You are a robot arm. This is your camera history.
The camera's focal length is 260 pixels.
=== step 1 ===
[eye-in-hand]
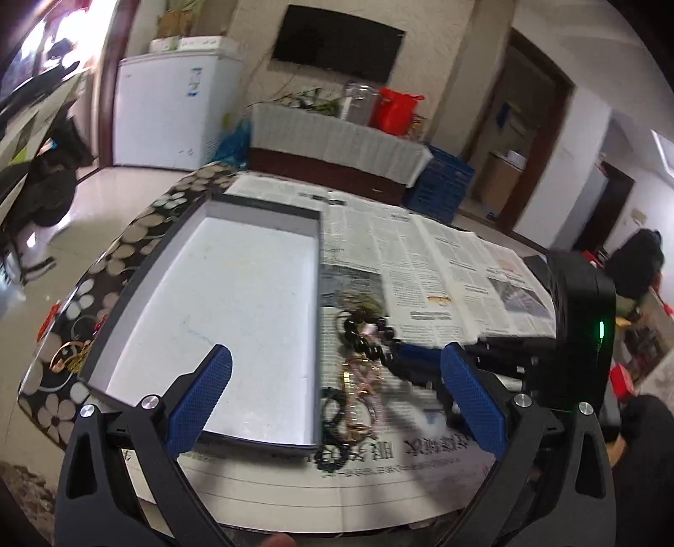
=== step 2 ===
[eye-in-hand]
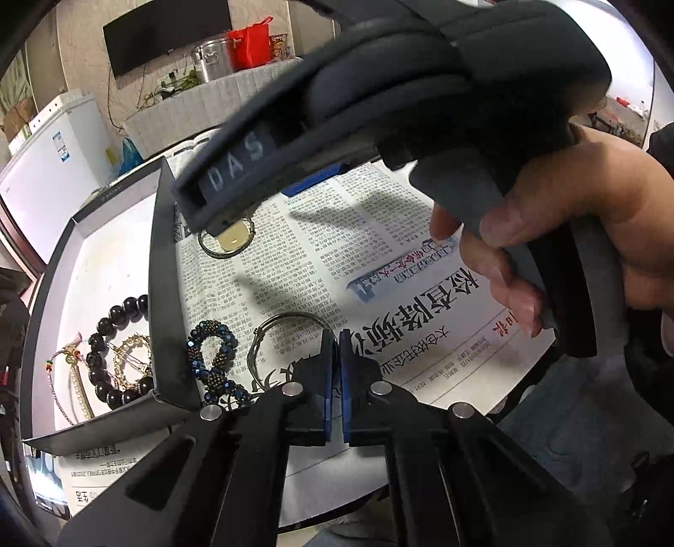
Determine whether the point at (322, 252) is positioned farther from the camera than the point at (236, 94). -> No.
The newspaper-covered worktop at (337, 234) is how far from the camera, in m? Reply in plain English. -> Along the camera's viewing axis, the newspaper-covered worktop at (337, 234) is 0.149 m out.
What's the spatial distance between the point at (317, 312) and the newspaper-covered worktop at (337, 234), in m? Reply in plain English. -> From the point at (317, 312) to the newspaper-covered worktop at (337, 234) it is 0.050 m.
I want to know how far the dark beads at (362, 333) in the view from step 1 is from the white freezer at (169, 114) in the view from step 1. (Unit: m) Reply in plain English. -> The 3D distance between the dark beads at (362, 333) in the view from step 1 and the white freezer at (169, 114) in the view from step 1 comes to 1.789 m.
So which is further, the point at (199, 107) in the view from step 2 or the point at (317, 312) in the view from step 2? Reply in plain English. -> Between the point at (199, 107) in the view from step 2 and the point at (317, 312) in the view from step 2, the object deeper in the scene is the point at (199, 107) in the view from step 2.
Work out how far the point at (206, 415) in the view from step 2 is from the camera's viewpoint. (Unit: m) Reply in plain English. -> The camera sees the point at (206, 415) in the view from step 2 at a depth of 0.061 m.
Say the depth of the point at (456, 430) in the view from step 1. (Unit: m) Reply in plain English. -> Along the camera's viewing axis, the point at (456, 430) in the view from step 1 is 0.198 m out.
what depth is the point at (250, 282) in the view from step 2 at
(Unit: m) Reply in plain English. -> The depth of the point at (250, 282) in the view from step 2 is 0.133 m.
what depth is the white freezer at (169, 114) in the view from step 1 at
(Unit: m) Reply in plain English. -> The z-distance from the camera to the white freezer at (169, 114) in the view from step 1 is 1.167 m.
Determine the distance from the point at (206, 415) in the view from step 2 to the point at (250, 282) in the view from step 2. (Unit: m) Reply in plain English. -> Between the point at (206, 415) in the view from step 2 and the point at (250, 282) in the view from step 2, the distance is 0.082 m.
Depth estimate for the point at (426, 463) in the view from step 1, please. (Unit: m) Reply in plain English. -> The distance between the camera and the point at (426, 463) in the view from step 1 comes out to 0.168 m.
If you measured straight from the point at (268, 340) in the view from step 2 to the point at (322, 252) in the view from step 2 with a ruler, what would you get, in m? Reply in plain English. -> distance from the point at (268, 340) in the view from step 2 to the point at (322, 252) in the view from step 2 is roughly 0.057 m
